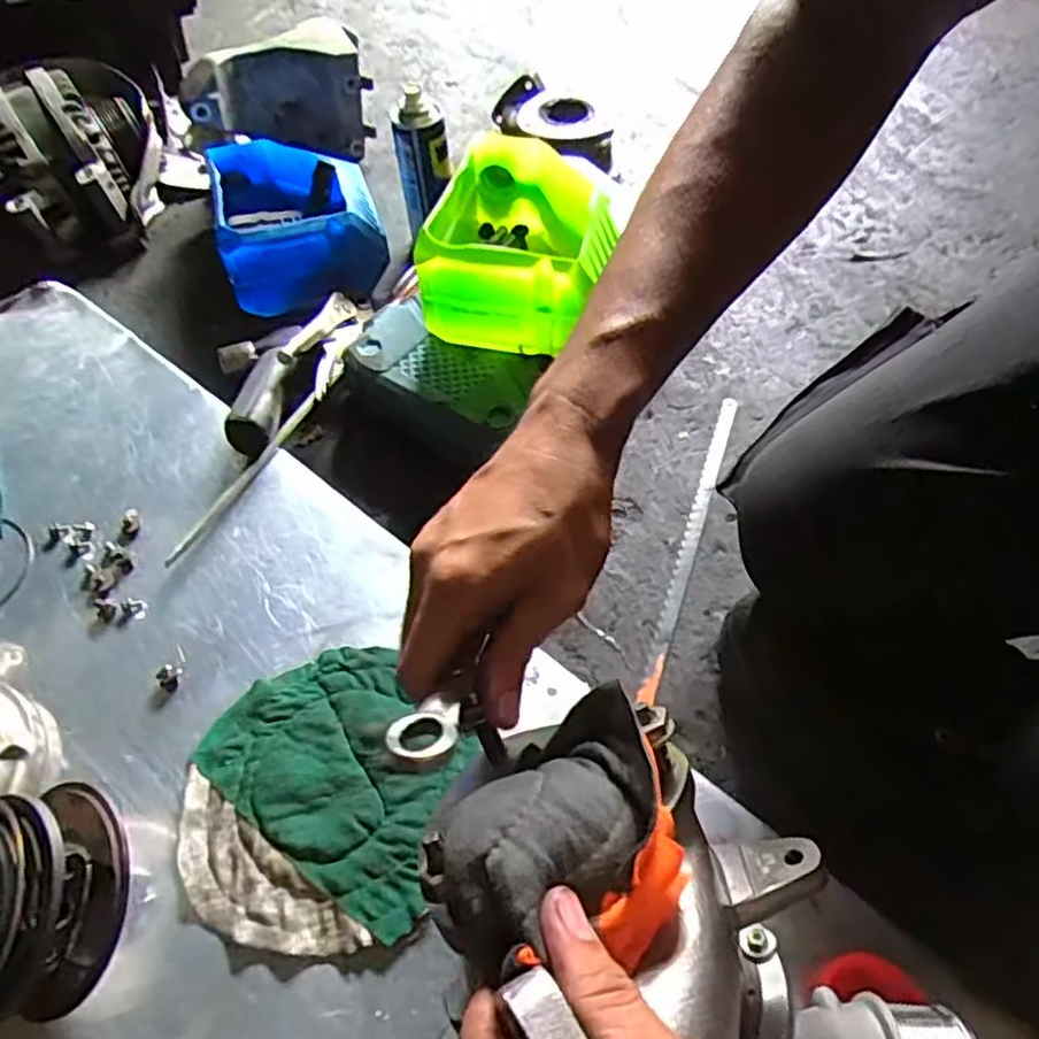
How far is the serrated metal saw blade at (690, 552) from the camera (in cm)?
59.2
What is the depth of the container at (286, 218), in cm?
76.8
